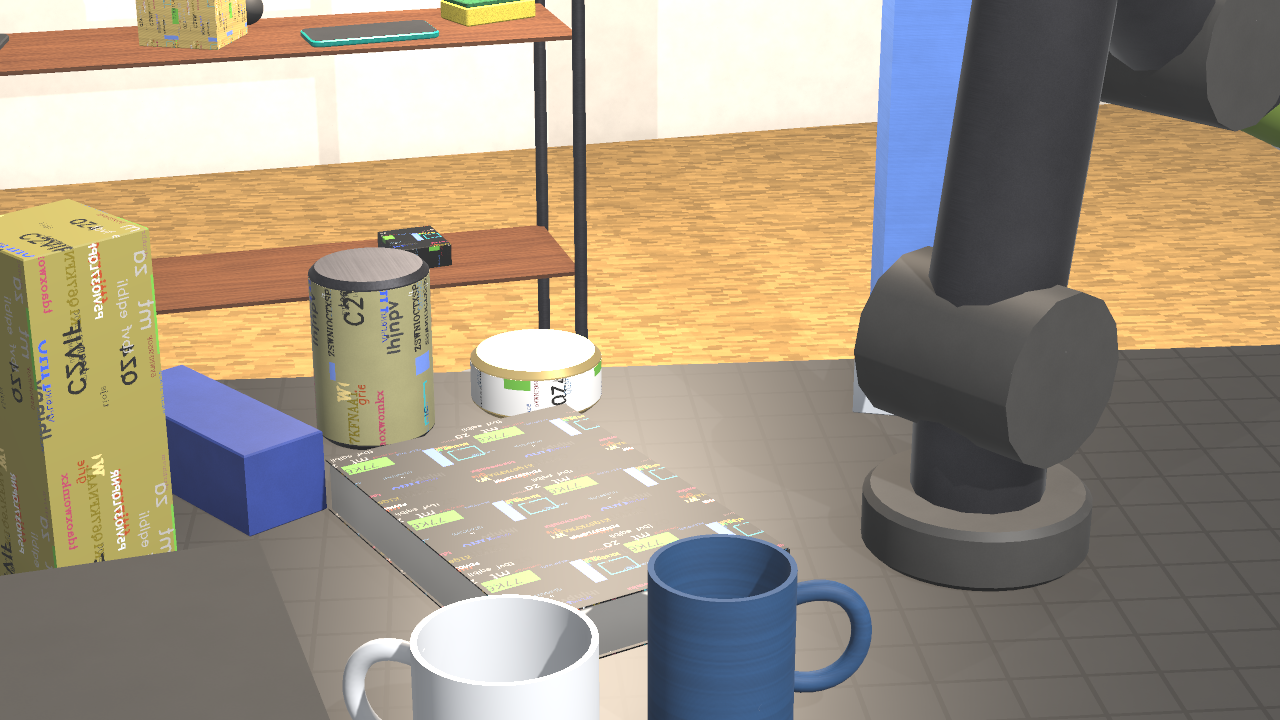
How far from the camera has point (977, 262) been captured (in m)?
1.104

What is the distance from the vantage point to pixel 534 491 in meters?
1.177

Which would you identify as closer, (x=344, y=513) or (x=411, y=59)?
(x=344, y=513)

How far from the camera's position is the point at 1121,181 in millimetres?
4196

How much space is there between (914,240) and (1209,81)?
1276 millimetres

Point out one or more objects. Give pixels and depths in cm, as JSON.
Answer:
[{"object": "can", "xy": [535, 372], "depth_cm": 133.8}, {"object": "mug", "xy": [738, 635], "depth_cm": 95.5}]

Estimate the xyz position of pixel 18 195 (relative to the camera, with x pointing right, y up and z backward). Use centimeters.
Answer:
(-120.2, 31.8, -410.6)

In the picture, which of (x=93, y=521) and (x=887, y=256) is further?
(x=887, y=256)

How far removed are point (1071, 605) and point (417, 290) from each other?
0.434 m

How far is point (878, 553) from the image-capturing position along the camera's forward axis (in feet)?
3.810

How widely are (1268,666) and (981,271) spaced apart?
245mm

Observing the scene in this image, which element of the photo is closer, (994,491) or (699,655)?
(699,655)

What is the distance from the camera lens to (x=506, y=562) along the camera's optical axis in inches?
43.13

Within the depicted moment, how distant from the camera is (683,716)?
975 millimetres

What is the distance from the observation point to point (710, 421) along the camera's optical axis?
53.24 inches

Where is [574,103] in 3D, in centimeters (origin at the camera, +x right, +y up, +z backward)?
(-8.1, 31.8, -263.4)

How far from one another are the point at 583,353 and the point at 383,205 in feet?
8.961

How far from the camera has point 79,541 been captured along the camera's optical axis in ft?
3.526
